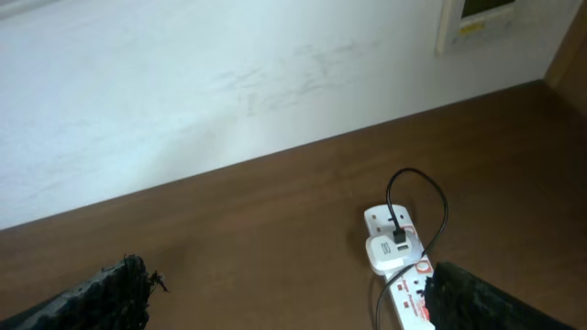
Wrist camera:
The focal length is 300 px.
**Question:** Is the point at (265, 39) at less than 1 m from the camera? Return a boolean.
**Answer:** true

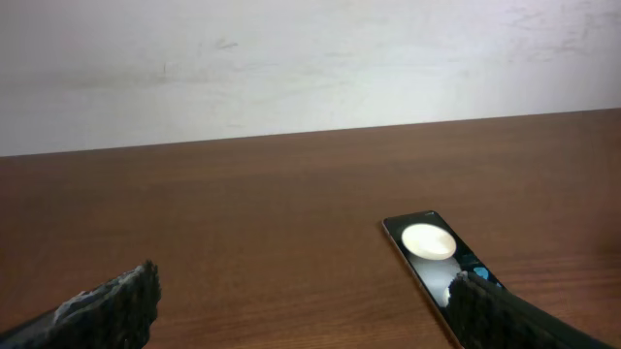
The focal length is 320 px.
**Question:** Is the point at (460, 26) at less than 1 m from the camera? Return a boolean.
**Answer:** true

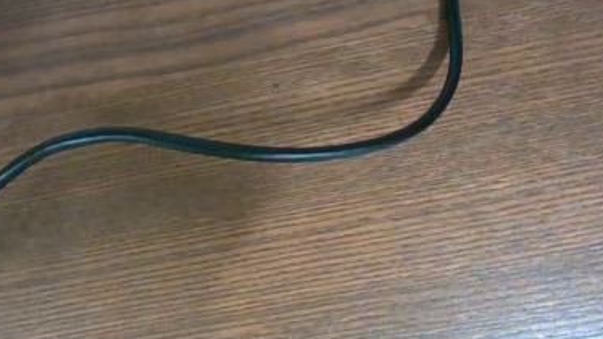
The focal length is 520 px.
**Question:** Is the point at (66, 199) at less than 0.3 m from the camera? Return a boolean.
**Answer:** true

